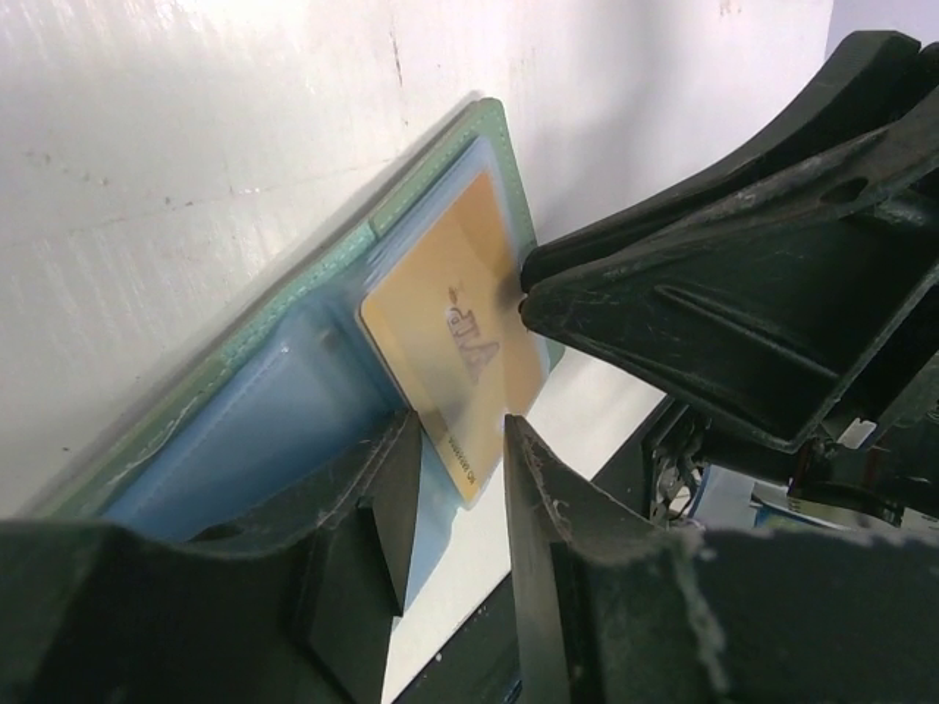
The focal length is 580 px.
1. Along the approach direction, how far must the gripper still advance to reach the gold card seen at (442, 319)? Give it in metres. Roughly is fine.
About 0.02 metres.
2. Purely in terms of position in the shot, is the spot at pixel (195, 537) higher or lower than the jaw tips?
Lower.
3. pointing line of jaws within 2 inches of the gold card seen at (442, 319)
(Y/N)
Y.
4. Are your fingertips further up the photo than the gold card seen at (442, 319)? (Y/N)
N.
